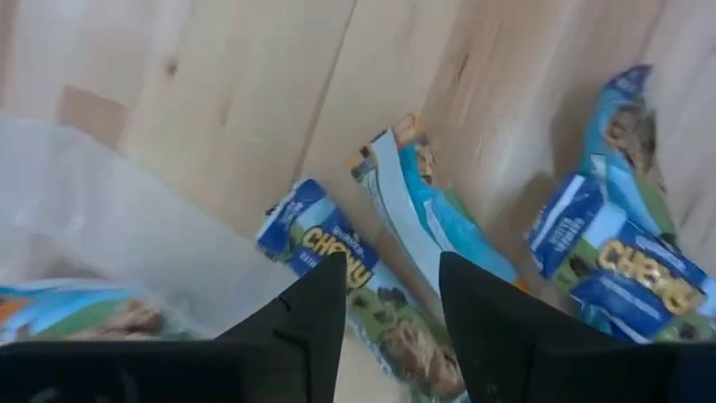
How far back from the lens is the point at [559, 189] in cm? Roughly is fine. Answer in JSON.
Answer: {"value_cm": 14}
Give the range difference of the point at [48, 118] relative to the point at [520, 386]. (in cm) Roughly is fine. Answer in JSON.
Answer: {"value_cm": 13}
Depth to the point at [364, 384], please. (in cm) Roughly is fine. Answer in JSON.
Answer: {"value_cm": 18}
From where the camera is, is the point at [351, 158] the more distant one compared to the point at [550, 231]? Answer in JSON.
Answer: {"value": true}
